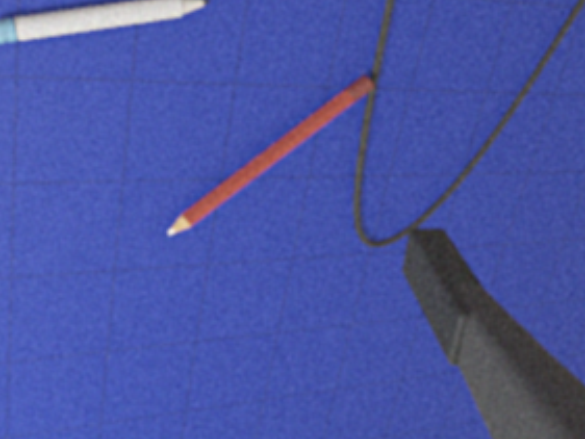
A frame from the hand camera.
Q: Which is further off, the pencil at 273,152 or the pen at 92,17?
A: pencil
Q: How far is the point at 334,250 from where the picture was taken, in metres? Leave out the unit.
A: 0.418
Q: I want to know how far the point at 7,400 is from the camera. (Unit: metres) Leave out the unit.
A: 0.364
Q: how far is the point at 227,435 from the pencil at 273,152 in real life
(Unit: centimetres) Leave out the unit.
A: 22.1
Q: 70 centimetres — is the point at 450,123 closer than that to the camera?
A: Yes
